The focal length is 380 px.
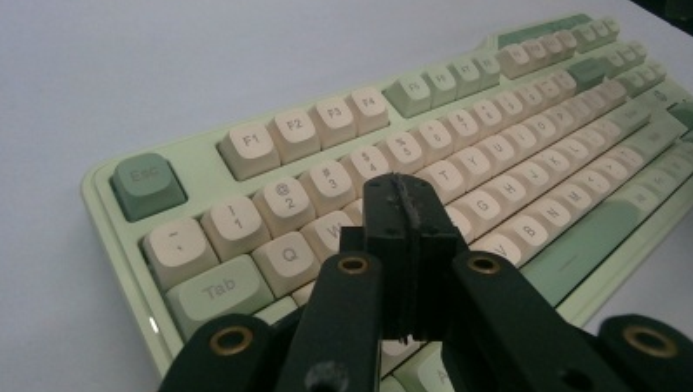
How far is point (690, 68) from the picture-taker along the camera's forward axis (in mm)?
352

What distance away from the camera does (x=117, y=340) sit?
0.128 m

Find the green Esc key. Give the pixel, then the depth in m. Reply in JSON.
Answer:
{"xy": [148, 182], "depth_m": 0.122}

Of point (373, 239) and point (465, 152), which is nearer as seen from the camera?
point (373, 239)

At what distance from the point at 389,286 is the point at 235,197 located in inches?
2.75

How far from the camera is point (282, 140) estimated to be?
0.146m

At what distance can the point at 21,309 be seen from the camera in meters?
0.129

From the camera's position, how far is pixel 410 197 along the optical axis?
0.093 metres

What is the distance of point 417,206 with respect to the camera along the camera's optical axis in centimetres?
8.8

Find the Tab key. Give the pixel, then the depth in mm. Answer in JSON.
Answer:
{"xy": [218, 288], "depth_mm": 112}

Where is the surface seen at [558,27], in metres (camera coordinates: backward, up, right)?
(-0.272, 0.123, 0.154)

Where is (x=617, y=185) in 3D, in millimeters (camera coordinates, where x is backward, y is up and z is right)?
(-184, 5, 135)

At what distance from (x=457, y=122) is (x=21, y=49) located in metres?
0.224

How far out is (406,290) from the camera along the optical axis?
0.078 meters

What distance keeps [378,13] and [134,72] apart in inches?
7.22

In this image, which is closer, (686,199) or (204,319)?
(204,319)

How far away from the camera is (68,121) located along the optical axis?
17.8cm

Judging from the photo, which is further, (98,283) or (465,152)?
(465,152)

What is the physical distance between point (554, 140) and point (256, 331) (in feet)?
0.630
